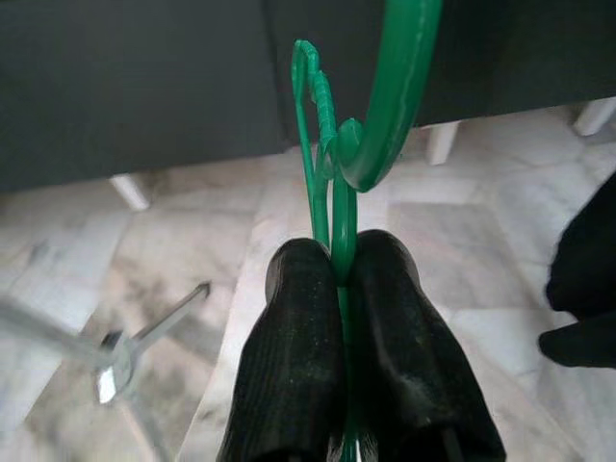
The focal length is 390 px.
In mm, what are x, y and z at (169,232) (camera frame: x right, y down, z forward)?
(-330, 5, 918)

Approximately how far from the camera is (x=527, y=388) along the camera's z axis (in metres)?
0.69

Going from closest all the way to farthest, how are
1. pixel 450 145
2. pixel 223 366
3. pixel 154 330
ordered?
pixel 154 330 < pixel 223 366 < pixel 450 145

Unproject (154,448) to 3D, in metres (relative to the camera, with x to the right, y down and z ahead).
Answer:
(-0.195, 0.271, 0.486)

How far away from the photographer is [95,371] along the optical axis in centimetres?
42.0

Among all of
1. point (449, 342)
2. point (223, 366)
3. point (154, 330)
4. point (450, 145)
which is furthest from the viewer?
point (450, 145)

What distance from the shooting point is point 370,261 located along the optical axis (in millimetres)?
78

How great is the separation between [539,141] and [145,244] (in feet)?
3.21

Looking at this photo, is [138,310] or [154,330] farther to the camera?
[138,310]

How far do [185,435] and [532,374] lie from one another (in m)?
0.63

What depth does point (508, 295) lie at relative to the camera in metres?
0.78

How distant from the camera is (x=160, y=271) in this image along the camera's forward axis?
2.843ft

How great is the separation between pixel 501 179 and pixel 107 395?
881mm

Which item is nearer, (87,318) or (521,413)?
(521,413)

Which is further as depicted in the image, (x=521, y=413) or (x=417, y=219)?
(x=417, y=219)

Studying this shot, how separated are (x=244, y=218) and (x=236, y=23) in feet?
1.58

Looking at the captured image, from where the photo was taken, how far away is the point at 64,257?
2.962ft

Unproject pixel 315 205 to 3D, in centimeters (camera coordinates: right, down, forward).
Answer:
(0.1, -0.8, 12.7)

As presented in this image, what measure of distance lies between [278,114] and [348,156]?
0.61m

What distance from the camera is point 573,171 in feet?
2.98

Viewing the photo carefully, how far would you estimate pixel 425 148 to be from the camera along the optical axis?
98.3 centimetres

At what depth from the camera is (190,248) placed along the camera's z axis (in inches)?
35.07

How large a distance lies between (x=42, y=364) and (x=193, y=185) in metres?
0.50
